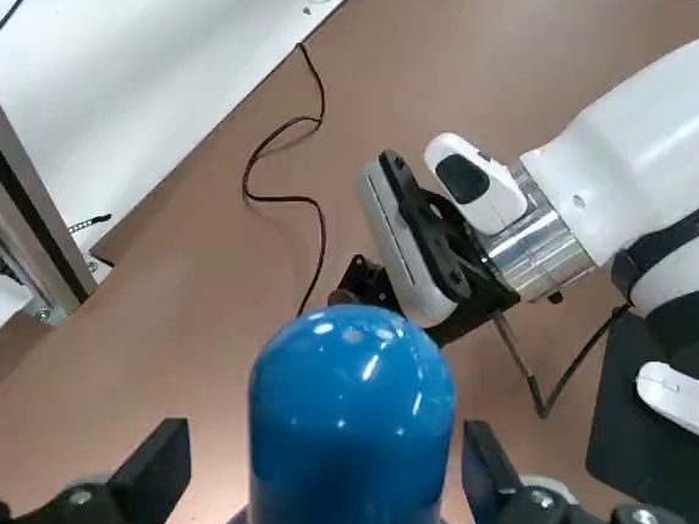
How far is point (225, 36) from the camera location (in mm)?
714

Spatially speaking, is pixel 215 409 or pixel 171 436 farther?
pixel 215 409

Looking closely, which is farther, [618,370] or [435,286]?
[618,370]

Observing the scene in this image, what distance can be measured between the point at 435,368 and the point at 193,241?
430 mm

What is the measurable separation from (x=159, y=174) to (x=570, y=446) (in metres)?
0.524

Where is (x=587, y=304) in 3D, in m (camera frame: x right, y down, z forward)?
(0.276, 0.050, 0.544)

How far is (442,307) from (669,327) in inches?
6.47

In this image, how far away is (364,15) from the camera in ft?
2.623

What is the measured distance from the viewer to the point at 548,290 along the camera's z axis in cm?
29.2

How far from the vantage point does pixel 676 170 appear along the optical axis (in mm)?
248

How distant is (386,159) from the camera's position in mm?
296

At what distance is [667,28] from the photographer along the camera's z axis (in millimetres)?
957

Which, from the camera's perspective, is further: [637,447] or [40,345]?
[637,447]

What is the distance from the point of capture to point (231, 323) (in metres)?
0.458

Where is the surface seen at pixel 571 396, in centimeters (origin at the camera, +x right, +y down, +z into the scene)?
(22.7, 13.8, 47.8)

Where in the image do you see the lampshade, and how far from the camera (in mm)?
(352, 389), 107 mm

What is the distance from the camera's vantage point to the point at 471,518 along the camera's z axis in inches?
15.70

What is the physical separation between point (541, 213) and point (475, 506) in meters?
0.195
